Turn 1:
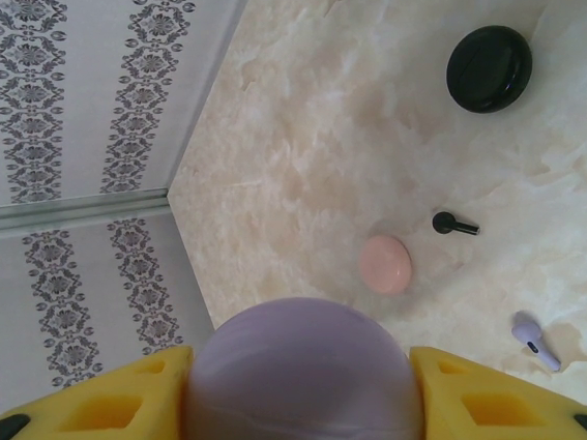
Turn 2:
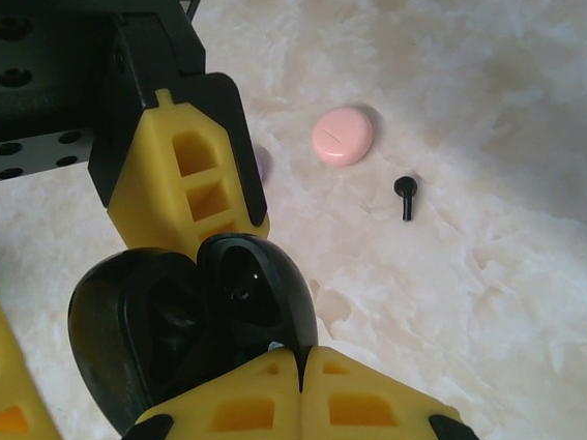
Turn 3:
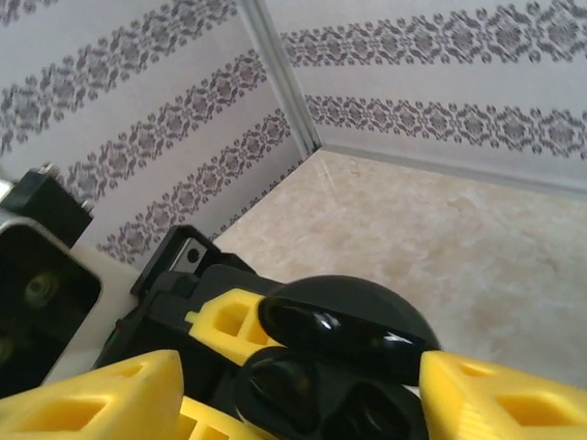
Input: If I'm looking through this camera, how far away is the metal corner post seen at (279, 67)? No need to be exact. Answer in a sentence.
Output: The picture puts the metal corner post seen at (279, 67) at a depth of 82 cm.
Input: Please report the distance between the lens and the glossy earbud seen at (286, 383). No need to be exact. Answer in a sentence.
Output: The estimated depth of the glossy earbud seen at (286, 383) from the camera is 10 cm.
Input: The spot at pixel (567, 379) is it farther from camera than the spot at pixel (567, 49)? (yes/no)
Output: no
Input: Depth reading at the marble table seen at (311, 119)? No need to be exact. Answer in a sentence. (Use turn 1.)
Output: The scene depth at the marble table seen at (311, 119) is 39 cm.
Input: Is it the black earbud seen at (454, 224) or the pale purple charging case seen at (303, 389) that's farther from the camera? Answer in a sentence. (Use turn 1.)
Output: Of the pair the black earbud seen at (454, 224) and the pale purple charging case seen at (303, 389), the one farther out is the black earbud.
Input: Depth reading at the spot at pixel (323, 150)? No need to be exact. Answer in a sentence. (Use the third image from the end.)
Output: Along the camera's viewing axis, the spot at pixel (323, 150) is 39 cm out.
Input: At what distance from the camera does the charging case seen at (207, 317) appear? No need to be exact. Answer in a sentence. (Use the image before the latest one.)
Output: The camera sees the charging case seen at (207, 317) at a depth of 9 cm.
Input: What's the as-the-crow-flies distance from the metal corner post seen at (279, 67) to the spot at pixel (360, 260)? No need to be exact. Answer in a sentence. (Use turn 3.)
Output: The Euclidean distance from the metal corner post seen at (279, 67) to the spot at pixel (360, 260) measures 45 cm.
